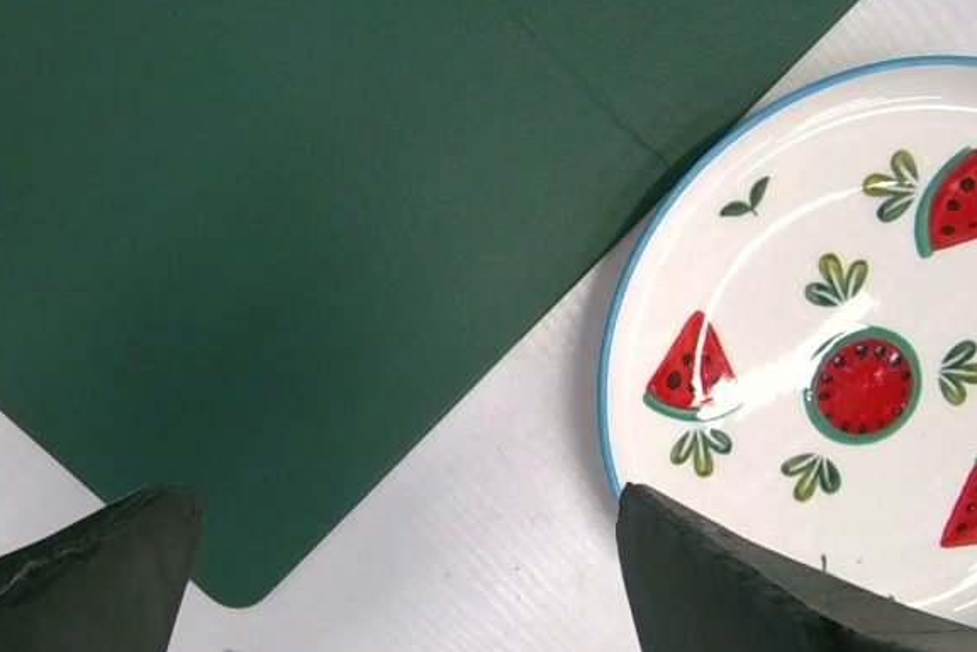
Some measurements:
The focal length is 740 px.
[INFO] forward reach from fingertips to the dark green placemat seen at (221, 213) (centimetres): 13.2
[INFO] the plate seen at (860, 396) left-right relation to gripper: right
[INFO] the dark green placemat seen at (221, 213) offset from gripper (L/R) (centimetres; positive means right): -6.4
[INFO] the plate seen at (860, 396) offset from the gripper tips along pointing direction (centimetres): 8.8
